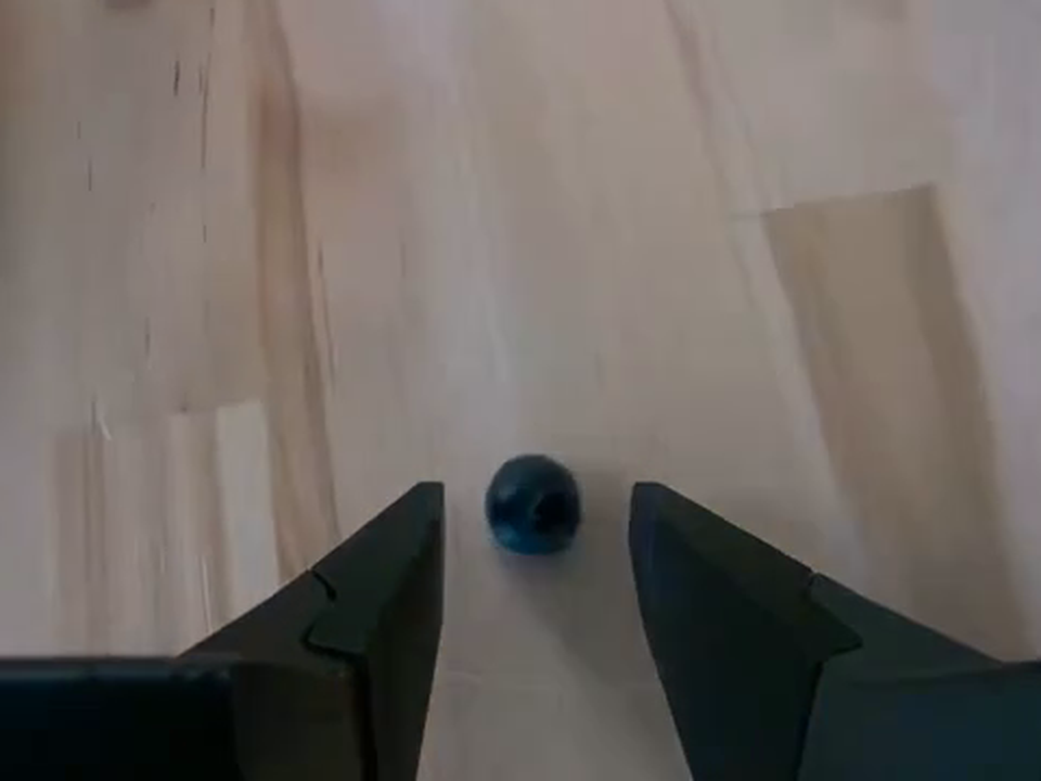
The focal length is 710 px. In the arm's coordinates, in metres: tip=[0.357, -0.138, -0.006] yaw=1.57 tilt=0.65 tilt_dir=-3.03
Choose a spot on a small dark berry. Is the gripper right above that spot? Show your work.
Small dark berry: at (532, 504)
Spot straight below the gripper: (552, 518)
Gap right in the picture ~ -0.003 m
Gap up in the picture ~ 0.001 m
Picture right, in the arm's axes = (cos(yaw), sin(yaw)) = (cos(1.57), sin(1.57)) = (0.001, 1.000)
Picture up, in the arm's axes = (-sin(yaw), cos(yaw)) = (-1.000, 0.001)
Move = gap right * picture right + gap up * picture up = -0.003 * (0.001, 1.000) + 0.001 * (-1.000, 0.001) = (-0.001, -0.003) m
Target = tip + move = (0.357, -0.138) + (-0.001, -0.003) = (0.356, -0.141) m
Length of the move = sqrt((-0.001)**2 + (-0.003)**2) = 0.003 m
Lined up (within 0.02 m)? 0.003 < 0.02, so yes
